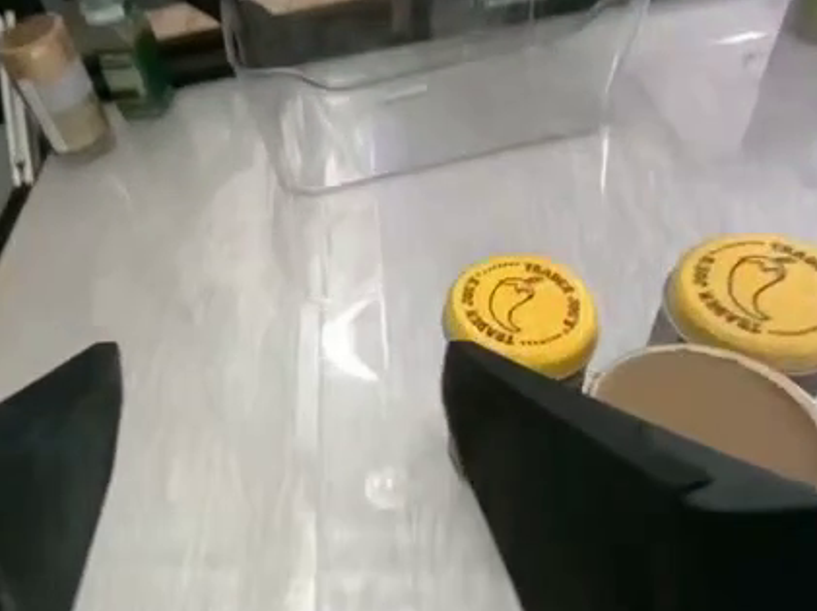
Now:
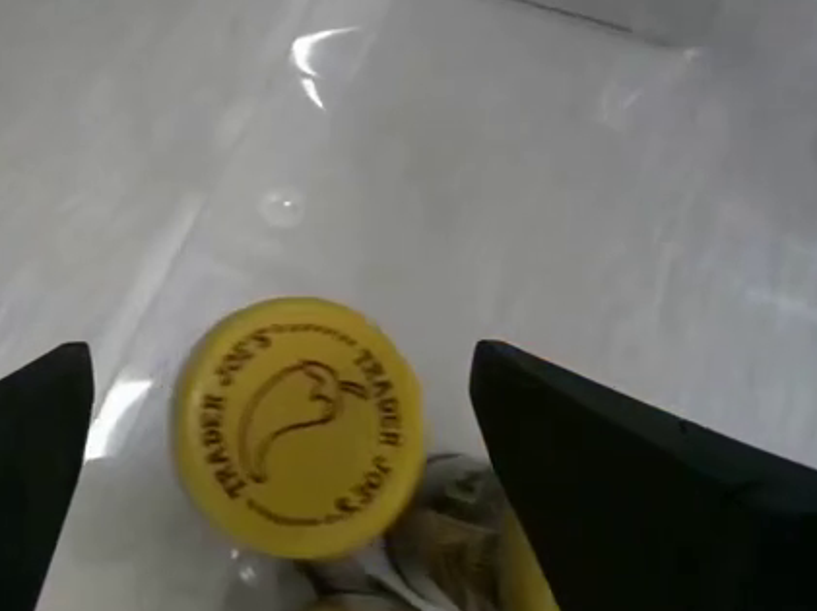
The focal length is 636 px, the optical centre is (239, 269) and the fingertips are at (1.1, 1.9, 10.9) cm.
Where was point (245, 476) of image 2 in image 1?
[510, 332]
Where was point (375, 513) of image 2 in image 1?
[584, 320]
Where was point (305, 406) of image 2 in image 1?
[516, 296]
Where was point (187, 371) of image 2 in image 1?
[447, 308]
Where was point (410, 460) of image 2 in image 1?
[583, 292]
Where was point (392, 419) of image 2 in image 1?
[562, 281]
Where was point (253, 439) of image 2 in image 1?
[502, 317]
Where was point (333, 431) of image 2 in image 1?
[538, 298]
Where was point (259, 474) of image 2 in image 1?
[515, 328]
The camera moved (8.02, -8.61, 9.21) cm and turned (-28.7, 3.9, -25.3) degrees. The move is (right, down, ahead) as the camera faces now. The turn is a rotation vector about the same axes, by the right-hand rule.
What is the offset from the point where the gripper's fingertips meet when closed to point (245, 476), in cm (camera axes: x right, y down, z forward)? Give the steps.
In image 1: (510, 332)
Lens distortion: small
Without the rotation = (510, 332) rotated by (28.7, -3.9, 25.3) degrees = (486, 120)
Shift in y = 120 - 476 = -356 px
Pixels from centre = 120 - 269 = -149 px
Depth = (focal length * move down - pixels from centre * move ahead) / shift = (636 * (-8.61) - (-149) * 9.21) / (-356) = (-5475.96 - (-1372.29)) / (-356) = -4103.67 / (-356) = 11.5 cm
Right of the camera = (x - centre x) * depth / focal length = (245 - 239) * 11.5 / 636 = 0.1 cm
Down from the camera = (y - centre y) * depth / focal length = (476 - 269) * 11.5 / 636 = 3.7 cm
Offset = (right, down, depth) - fingertips = (0.1, 3.7, 11.5) - (1.1, 1.9, 10.9) = (-1.0, 1.8, 0.6) cm
If I closed now, would that point be between the fingertips? no
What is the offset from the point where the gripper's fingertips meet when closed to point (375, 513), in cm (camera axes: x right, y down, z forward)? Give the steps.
In image 1: (584, 320)
Lens distortion: small
Without the rotation = (584, 320) rotated by (28.7, -3.9, 25.3) degrees = (555, 141)
Shift in y = 141 - 513 = -372 px
Pixels from centre = 141 - 269 = -128 px
Depth = (focal length * move down - pixels from centre * move ahead) / shift = (636 * (-8.61) - (-128) * 9.21) / (-372) = (-5475.96 - (-1178.88)) / (-372) = -4297.08 / (-372) = 11.6 cm
Right of the camera = (x - centre x) * depth / focal length = (375 - 239) * 11.6 / 636 = 2.5 cm
Down from the camera = (y - centre y) * depth / focal length = (513 - 269) * 11.6 / 636 = 4.5 cm
Offset = (right, down, depth) - fingertips = (2.5, 4.5, 11.6) - (1.1, 1.9, 10.9) = (1.4, 2.6, 0.7) cm
If I closed now, would that point be between the fingertips? no
